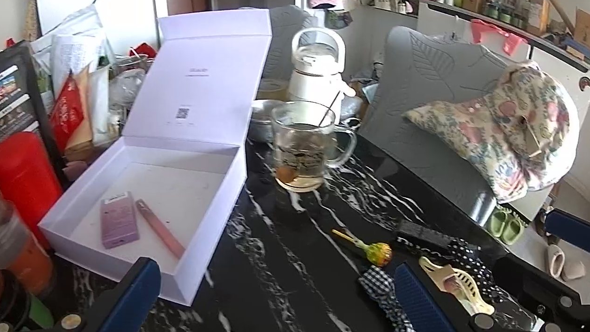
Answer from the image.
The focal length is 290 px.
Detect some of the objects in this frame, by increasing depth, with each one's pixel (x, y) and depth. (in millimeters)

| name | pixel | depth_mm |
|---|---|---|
| cream plastic hair clip | [458, 282] | 244 |
| yellow flower lollipop | [379, 254] | 298 |
| pink pen | [169, 240] | 329 |
| small purple box | [118, 226] | 335 |
| glass mug | [303, 142] | 355 |
| white cardboard box | [180, 150] | 436 |

